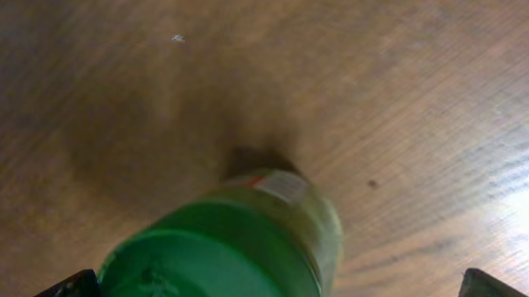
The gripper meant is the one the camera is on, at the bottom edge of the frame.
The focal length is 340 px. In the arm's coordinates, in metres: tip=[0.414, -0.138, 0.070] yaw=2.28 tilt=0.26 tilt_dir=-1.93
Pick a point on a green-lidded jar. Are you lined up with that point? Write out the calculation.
Green-lidded jar: pixel (216, 280)
Going straight down, the gripper lands at: (282, 287)
Gap right in the image ≈ -0.015 m
Gap up in the image ≈ 0.007 m
Image right, in the arm's axes = (cos(yaw), sin(yaw)) = (cos(2.28), sin(2.28)) = (-0.651, 0.759)
Image up, in the arm's axes = (-sin(yaw), cos(yaw)) = (-0.759, -0.651)
Move = gap right * image right + gap up * image up = -0.015 * (-0.651, 0.759) + 0.007 * (-0.759, -0.651) = (0.004, -0.016) m
Goal = tip + move = (0.414, -0.138) + (0.004, -0.016) = (0.418, -0.154) m
Distance to move = sqrt(0.004^2 + (-0.016)^2) = 0.016 m
Lined up (within 0.02 m)? 0.016 < 0.02, so yes
